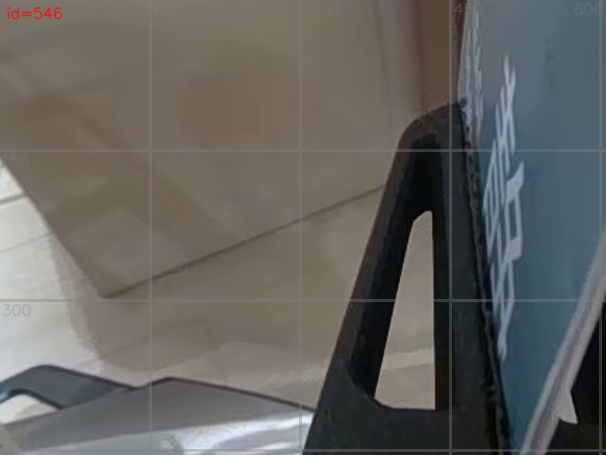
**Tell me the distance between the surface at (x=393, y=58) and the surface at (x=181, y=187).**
0.273 m

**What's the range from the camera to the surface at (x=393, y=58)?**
0.985 m

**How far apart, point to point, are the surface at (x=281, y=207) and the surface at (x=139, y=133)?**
0.236 m

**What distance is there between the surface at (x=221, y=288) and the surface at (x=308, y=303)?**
0.111 m

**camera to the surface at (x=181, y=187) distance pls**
1.026 m

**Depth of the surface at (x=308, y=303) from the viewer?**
1.088 m

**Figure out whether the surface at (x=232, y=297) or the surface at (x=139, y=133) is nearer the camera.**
The surface at (x=139, y=133)

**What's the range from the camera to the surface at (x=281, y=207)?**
1.118 m

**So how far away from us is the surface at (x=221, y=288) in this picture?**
1.120 m

